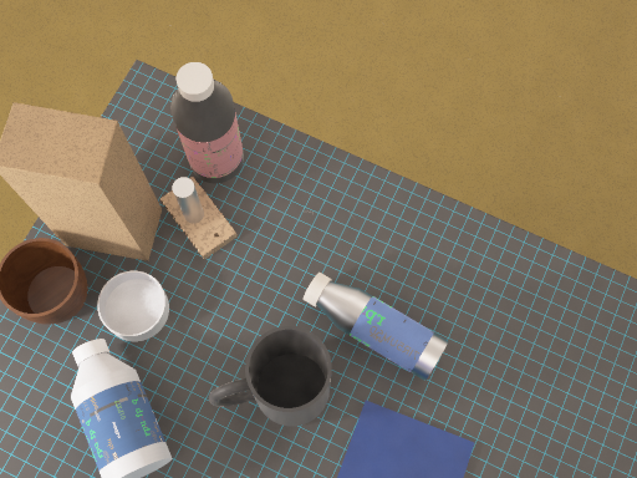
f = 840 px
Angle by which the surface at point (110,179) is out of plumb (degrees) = 0°
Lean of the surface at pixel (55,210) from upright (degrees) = 0°
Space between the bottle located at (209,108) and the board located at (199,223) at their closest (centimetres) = 0.5 centimeters
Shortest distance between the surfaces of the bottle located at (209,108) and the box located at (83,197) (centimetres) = 4.8 centimeters
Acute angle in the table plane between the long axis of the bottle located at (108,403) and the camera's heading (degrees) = 26°
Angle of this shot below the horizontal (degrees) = 72°
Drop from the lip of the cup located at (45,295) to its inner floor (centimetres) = 5.8 centimeters
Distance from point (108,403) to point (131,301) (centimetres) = 11.7 centimeters
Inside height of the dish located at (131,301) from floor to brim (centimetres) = 2.2 centimeters
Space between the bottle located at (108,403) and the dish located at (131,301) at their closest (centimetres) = 1.0 centimeters
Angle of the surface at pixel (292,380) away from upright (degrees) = 90°
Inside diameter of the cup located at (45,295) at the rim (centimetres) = 6.7 centimeters
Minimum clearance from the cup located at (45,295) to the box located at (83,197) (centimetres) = 1.2 centimeters
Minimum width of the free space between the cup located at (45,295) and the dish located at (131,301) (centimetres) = 1.3 centimeters
